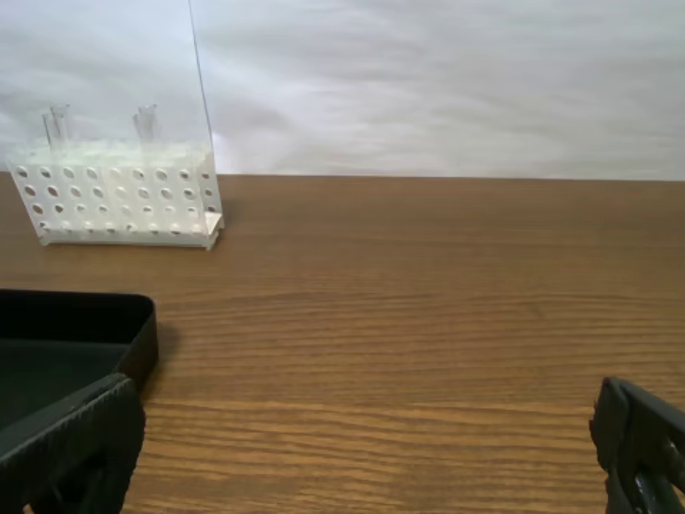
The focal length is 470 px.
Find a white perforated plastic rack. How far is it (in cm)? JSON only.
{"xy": [109, 192], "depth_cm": 44.1}
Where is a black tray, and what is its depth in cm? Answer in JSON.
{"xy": [12, 347], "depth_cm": 34.3}
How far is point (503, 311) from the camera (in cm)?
38.4
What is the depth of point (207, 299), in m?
0.396
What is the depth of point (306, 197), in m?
0.565
